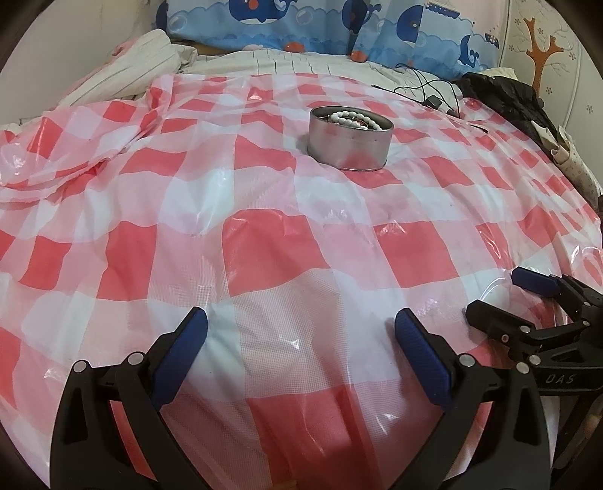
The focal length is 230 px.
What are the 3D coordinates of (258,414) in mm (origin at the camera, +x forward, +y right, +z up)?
(80, -18, -73)

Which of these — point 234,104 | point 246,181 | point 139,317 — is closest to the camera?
point 139,317

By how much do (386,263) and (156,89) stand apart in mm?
449

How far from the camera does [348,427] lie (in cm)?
7.7

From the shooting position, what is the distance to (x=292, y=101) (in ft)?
1.261

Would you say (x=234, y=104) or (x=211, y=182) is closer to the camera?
(x=211, y=182)

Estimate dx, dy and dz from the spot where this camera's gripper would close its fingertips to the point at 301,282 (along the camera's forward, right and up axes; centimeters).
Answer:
(-0.6, 0.1, 1.5)

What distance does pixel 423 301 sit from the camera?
0.129 metres

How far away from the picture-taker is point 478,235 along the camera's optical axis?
0.567ft

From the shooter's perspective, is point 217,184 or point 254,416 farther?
point 217,184

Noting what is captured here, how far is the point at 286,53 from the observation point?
0.677 meters

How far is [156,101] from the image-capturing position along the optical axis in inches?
11.33

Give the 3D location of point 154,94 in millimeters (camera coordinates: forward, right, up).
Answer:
(283, -255, 264)

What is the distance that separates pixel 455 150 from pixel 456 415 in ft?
1.150

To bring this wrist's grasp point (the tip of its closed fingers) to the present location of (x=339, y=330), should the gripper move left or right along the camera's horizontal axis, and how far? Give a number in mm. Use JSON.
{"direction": "right", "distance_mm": 20}

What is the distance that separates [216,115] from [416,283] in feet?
1.069

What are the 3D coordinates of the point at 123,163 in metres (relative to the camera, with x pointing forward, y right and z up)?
(0.163, -0.166, 0.077)

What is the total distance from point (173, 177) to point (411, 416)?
227mm

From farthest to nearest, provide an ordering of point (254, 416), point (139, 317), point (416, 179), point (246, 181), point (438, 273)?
point (416, 179)
point (246, 181)
point (438, 273)
point (139, 317)
point (254, 416)

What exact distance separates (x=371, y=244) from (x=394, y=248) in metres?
0.018

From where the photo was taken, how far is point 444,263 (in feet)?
0.490

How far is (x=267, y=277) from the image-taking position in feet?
0.410

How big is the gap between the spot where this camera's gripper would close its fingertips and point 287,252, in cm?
3.2

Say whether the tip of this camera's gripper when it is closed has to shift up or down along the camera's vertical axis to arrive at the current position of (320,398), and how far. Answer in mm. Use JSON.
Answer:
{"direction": "down", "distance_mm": 32}

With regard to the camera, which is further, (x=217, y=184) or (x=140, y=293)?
(x=217, y=184)

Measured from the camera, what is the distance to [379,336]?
0.359 ft

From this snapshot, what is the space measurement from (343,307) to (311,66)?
75.2 cm
